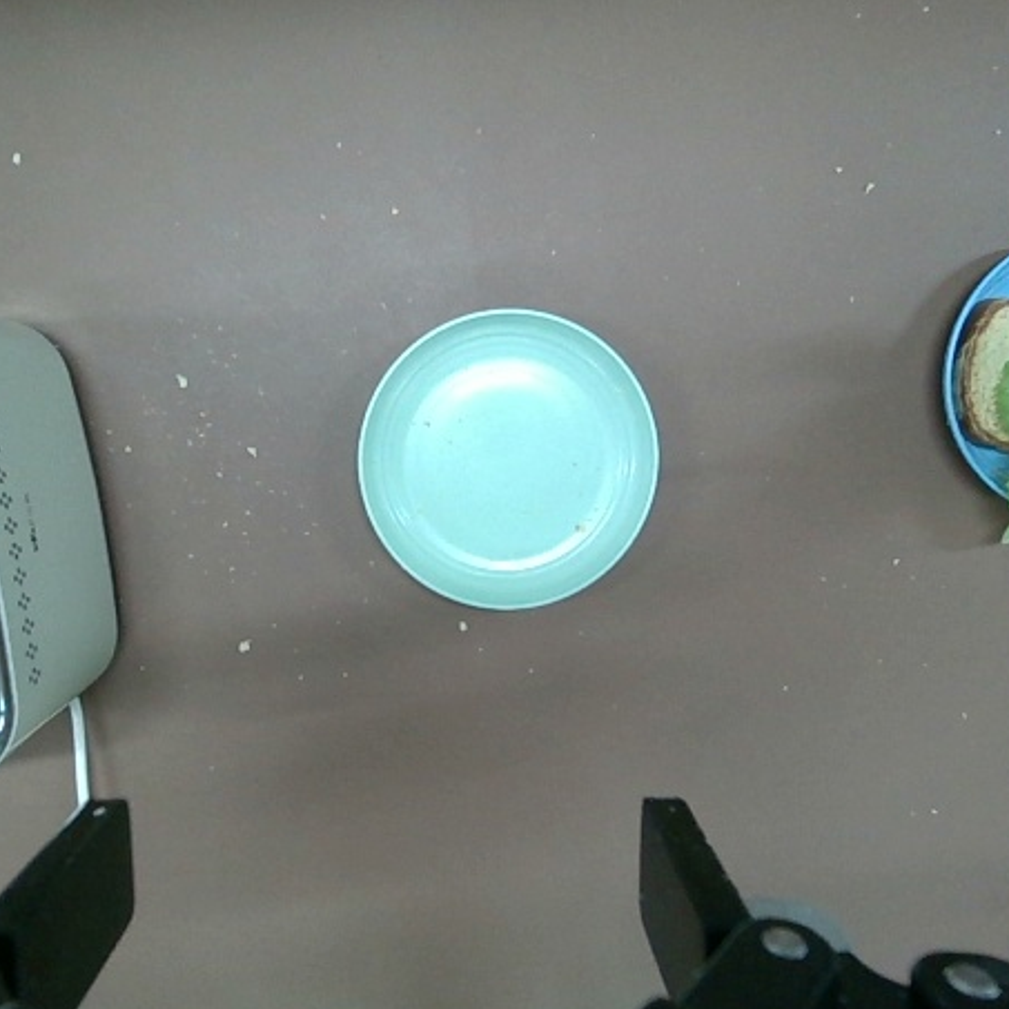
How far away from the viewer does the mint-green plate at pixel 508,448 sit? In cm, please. 59 centimetres
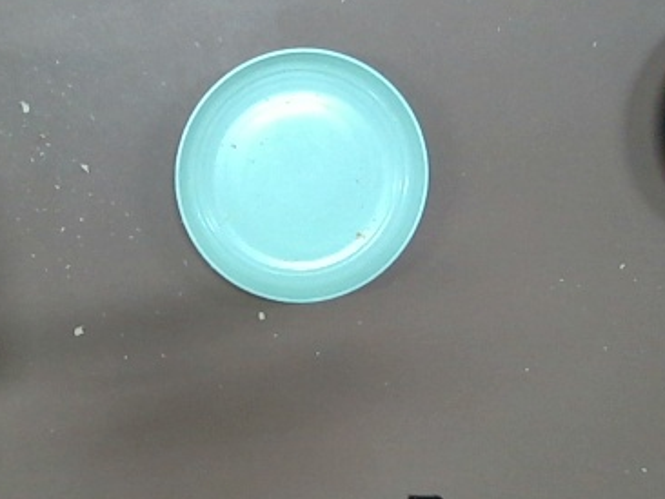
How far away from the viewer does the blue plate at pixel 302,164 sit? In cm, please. 57 centimetres
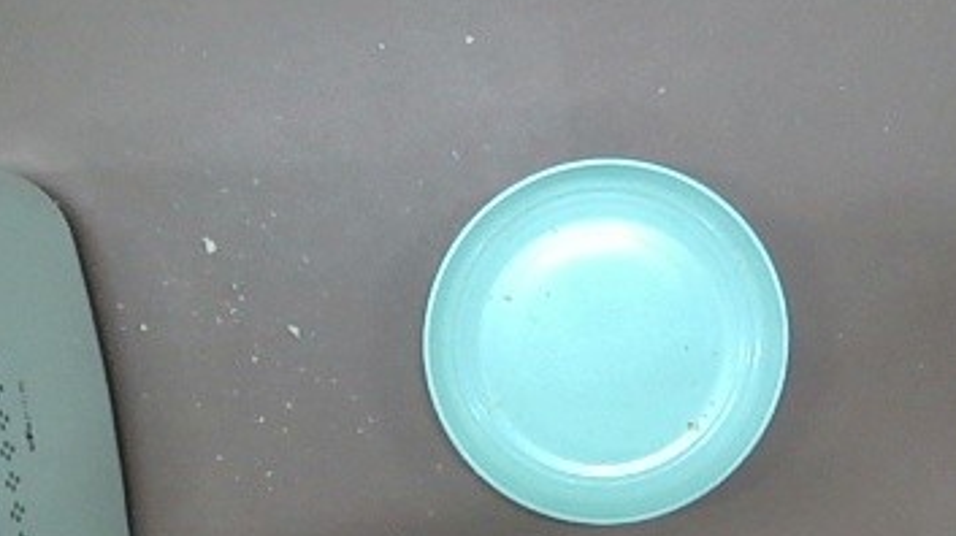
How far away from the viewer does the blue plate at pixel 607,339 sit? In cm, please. 59 centimetres
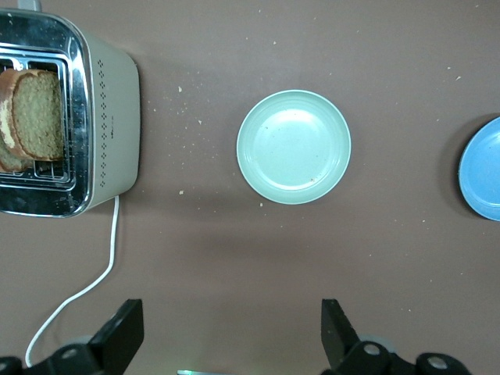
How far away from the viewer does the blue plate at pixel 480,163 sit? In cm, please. 54 centimetres
